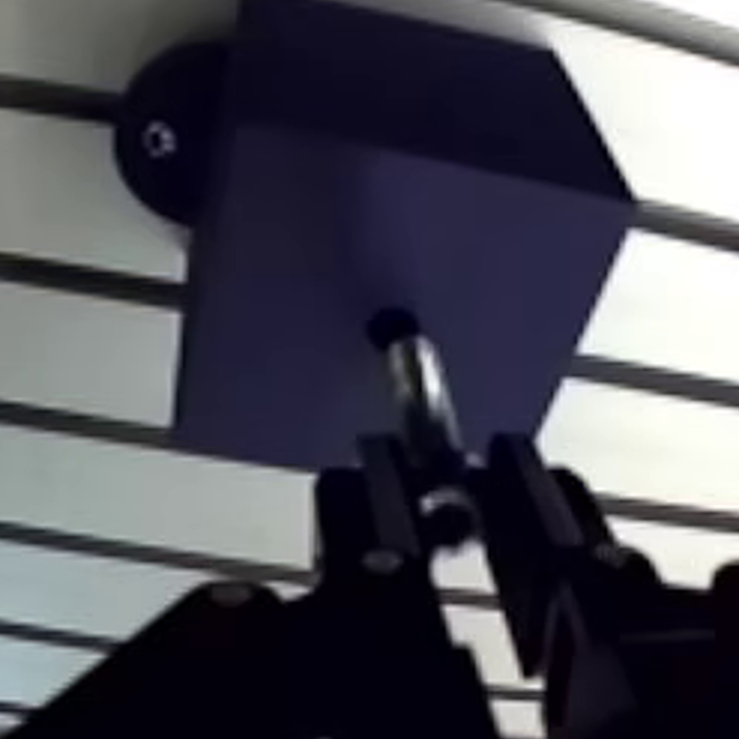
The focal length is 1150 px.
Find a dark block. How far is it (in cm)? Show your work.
Location: (420, 192)
Edge pixels: (201, 214), (597, 294)
Apparent size = √((597 - 201)² + (294 - 214)²) = 404 px
Real size ≈ 7.6 cm
Distance from the camera = focal length × real size / apparent size = 1150 × 7.6 / 404 = 21.6 cm
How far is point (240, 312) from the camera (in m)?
0.215
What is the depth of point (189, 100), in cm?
25.2
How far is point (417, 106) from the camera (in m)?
0.210
